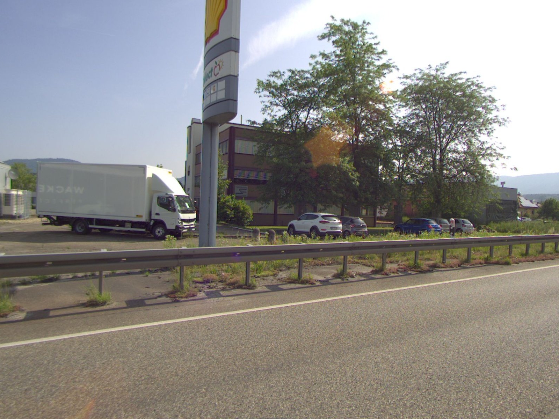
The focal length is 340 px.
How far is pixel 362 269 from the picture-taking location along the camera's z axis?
875 centimetres

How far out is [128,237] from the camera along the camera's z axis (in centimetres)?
1553

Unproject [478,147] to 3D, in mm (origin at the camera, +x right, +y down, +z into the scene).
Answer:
(20451, -6110, 35782)

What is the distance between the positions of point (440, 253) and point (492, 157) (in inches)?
1253

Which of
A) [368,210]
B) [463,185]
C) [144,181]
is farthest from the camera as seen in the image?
[368,210]

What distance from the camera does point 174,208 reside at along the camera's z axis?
16289 millimetres

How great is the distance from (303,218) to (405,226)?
1159cm

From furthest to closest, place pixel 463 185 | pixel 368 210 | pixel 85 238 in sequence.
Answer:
pixel 368 210, pixel 463 185, pixel 85 238

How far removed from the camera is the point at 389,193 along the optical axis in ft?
101

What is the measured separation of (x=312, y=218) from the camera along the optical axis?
71.8 ft

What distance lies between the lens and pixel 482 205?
140ft

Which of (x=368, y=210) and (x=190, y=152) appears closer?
(x=368, y=210)

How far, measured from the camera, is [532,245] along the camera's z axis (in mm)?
14146

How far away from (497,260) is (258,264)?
8038mm

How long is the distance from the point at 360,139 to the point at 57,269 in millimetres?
29688

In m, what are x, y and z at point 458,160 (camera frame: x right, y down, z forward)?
(18.25, -4.86, 35.49)

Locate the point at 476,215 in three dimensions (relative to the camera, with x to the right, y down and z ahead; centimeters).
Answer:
(2452, 68, 4325)

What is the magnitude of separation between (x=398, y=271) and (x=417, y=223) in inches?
852

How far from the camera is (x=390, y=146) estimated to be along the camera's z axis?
2948 centimetres

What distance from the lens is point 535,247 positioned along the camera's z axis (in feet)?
46.2

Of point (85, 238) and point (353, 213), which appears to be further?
point (353, 213)

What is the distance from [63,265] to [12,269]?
60cm

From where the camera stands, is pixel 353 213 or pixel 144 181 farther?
pixel 353 213
